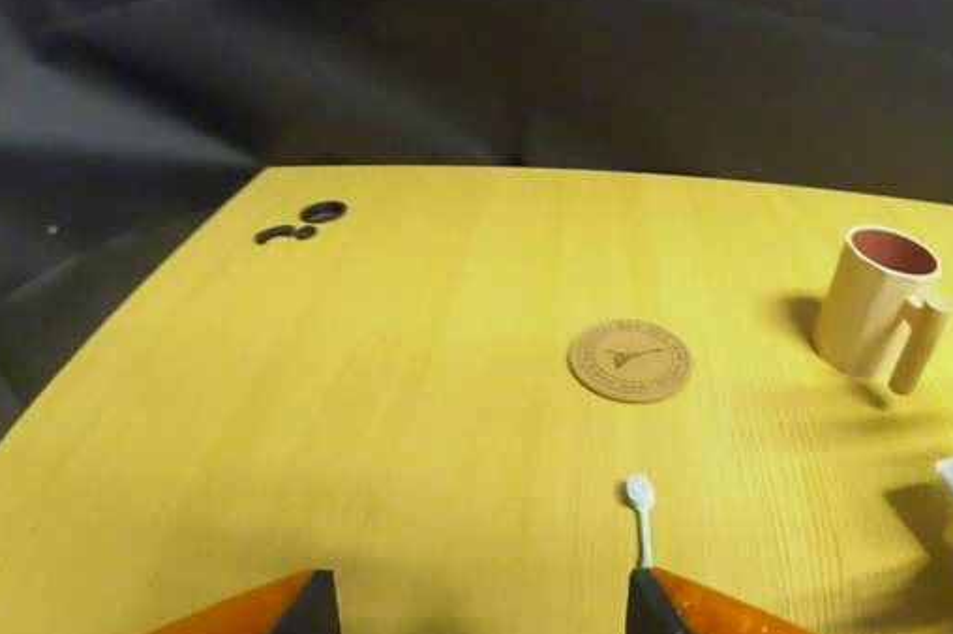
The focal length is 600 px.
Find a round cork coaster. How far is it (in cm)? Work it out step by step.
Position in the image: (629, 361)
Edges: (569, 361), (691, 361)
Span in the image = 691 - 569 = 122 px
True span ≈ 8.9 cm
Depth = focal length × true span / span in the image = 600 × 8.9 / 122 = 43.8 cm
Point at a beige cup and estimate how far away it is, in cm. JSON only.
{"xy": [878, 317], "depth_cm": 35.9}
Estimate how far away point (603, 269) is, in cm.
52.1
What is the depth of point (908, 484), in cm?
30.3
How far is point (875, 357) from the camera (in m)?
0.38
